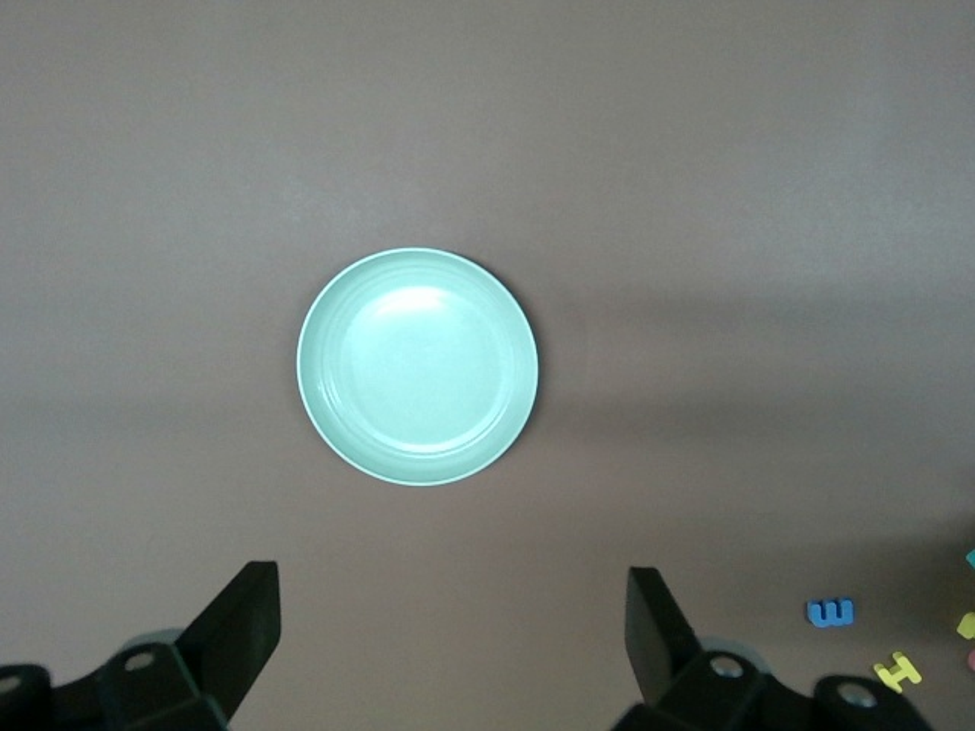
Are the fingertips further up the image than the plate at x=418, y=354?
No.
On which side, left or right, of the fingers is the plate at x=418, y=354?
Left.
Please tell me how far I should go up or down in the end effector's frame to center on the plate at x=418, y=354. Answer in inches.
1.9 inches up.
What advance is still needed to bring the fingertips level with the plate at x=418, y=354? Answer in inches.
13.6 inches.
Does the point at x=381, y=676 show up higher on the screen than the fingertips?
No.
